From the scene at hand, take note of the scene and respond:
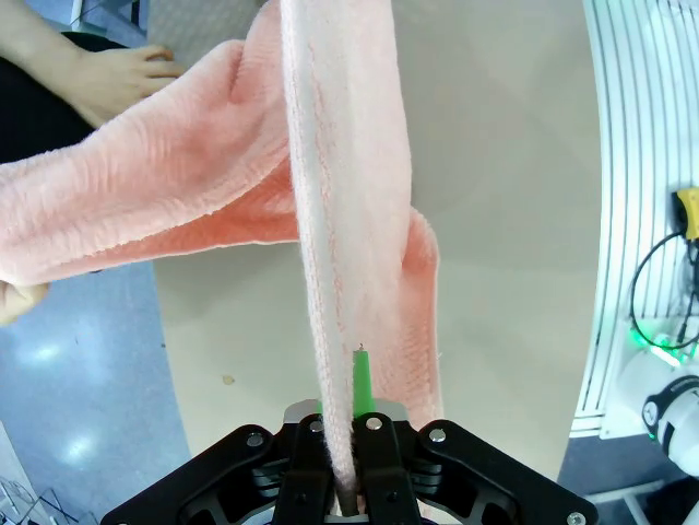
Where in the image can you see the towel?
(339, 220)

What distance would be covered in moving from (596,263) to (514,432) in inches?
10.02

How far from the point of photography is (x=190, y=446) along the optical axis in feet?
1.941

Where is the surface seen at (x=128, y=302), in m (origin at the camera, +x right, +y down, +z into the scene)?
(-0.992, 0.151, 1.592)

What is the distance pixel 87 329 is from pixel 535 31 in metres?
2.096

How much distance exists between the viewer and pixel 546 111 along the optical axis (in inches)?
15.73

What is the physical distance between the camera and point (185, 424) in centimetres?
58.1

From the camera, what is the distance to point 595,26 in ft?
1.548

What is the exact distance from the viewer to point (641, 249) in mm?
536

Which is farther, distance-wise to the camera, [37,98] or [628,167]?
[628,167]

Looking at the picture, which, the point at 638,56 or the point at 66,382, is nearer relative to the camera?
the point at 638,56

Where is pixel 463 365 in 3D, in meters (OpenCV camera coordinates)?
(0.146, 0.123, 0.479)

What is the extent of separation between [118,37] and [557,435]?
2.077 metres

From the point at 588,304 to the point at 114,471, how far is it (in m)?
2.534

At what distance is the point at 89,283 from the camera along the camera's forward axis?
5.311 feet

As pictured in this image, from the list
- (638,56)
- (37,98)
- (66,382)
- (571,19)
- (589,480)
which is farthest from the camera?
(66,382)

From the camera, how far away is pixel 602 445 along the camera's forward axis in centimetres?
143.4

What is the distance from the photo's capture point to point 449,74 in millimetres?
411
